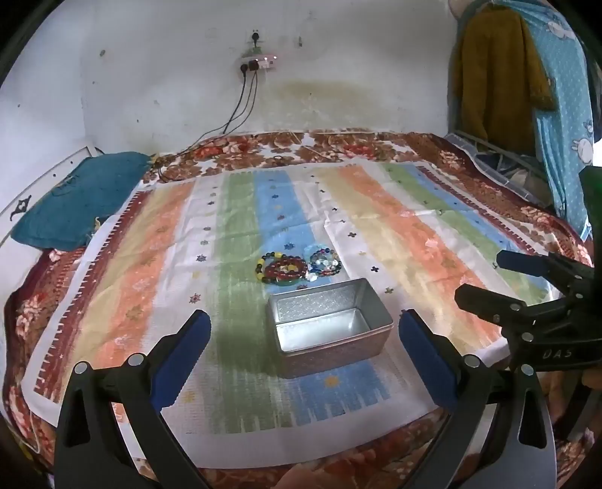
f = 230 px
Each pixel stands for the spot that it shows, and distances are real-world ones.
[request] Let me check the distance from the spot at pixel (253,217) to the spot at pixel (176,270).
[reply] 239 mm.
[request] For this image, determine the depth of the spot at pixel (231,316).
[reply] 335 mm.
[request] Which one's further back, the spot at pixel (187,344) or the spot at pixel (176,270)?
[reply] The spot at pixel (176,270).
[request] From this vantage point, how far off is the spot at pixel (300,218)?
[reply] 564 mm.
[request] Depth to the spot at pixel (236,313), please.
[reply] 341 mm.
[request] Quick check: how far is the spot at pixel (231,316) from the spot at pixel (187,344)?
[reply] 267 mm.
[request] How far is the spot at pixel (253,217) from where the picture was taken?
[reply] 572 mm.
